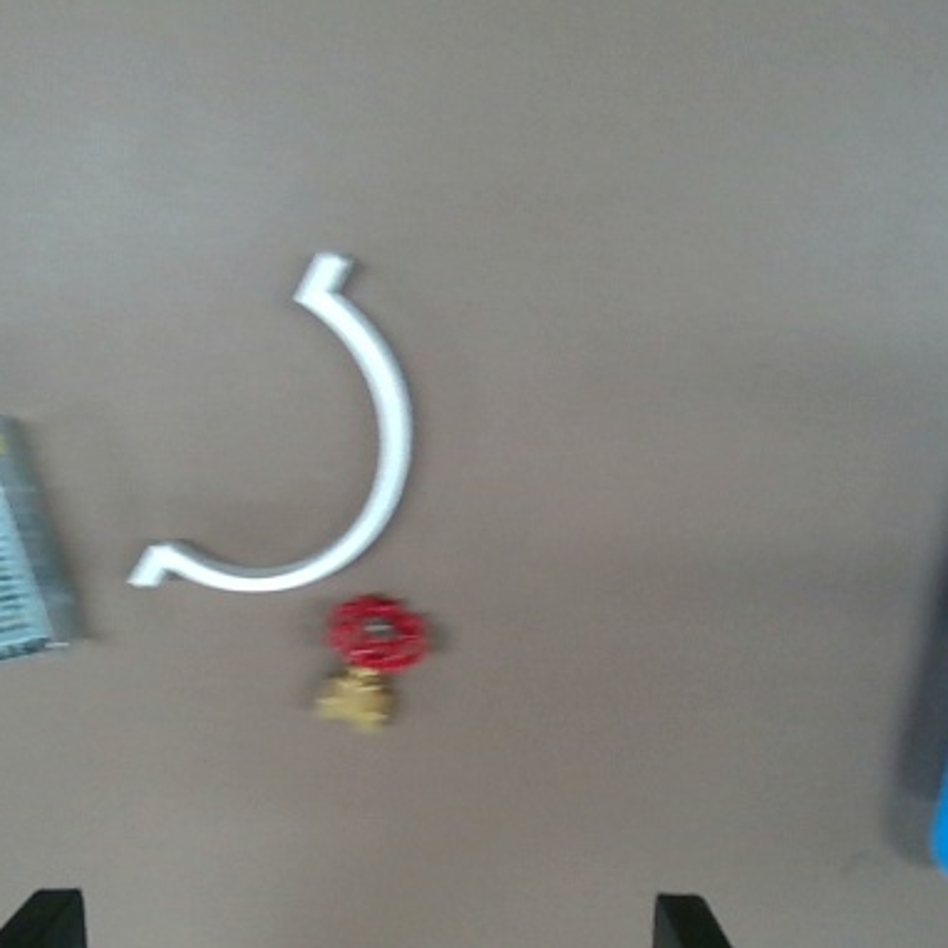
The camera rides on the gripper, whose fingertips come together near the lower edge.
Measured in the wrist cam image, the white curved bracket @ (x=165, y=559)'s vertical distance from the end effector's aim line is 4.3 cm up.
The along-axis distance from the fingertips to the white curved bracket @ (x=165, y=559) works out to 34.7 cm.
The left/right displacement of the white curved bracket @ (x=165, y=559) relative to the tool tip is 13.0 cm left.
